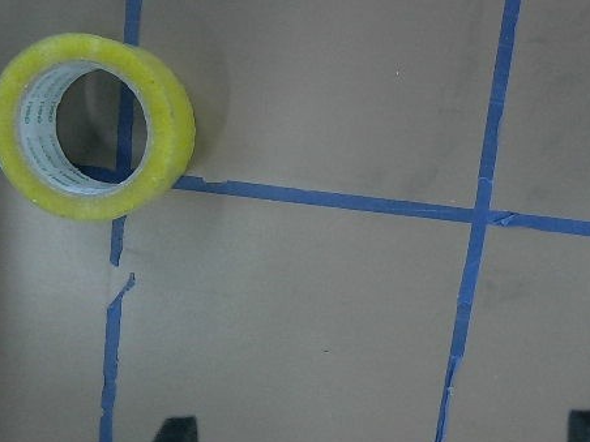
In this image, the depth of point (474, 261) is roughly 41.4 cm.
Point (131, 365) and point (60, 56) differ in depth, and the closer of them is point (60, 56).
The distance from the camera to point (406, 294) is 42.3 cm.
